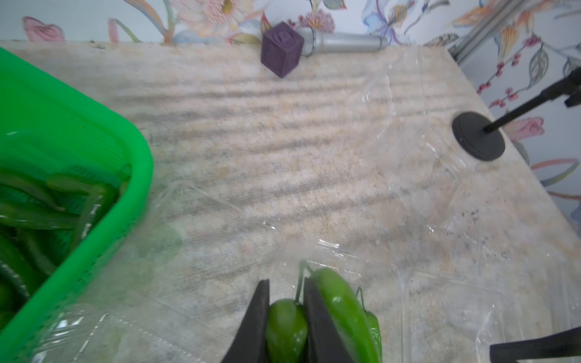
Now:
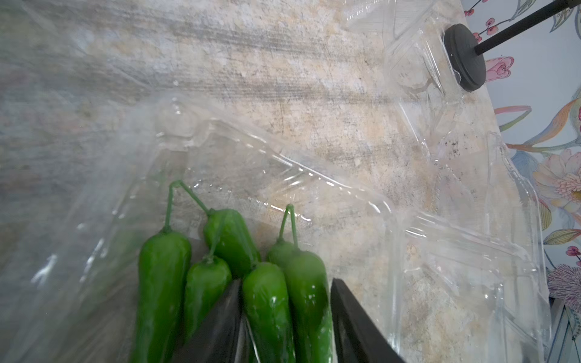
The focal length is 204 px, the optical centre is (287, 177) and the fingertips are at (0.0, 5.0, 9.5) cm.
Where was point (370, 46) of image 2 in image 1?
[381, 161]
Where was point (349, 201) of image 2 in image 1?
[373, 269]
